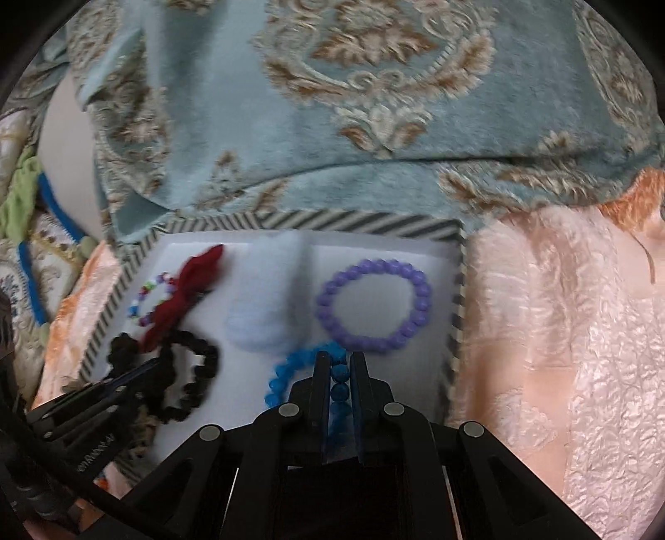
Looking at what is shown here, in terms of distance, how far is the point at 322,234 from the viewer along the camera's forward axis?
17.7 cm

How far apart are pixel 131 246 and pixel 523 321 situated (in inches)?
17.92

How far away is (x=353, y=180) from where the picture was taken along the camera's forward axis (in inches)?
8.03

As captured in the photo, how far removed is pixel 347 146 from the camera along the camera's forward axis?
19.3cm

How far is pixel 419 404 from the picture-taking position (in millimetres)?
119

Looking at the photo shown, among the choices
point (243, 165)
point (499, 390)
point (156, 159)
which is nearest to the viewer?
point (499, 390)

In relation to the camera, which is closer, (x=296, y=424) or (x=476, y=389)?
(x=296, y=424)

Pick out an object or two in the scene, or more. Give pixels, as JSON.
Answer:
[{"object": "blue bracelet", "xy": [291, 366]}]

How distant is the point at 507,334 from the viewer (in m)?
0.105

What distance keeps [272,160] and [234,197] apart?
5.6 cm

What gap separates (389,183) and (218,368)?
0.648ft

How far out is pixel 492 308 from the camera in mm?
115

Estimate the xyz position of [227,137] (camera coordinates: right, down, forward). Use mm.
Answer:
(-112, -165, 214)

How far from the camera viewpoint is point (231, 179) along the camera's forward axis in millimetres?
238

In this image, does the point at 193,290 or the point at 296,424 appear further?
the point at 193,290

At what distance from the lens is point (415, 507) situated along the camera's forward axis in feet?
0.131

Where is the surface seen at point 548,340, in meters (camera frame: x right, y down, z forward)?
(0.125, 0.026, 0.110)
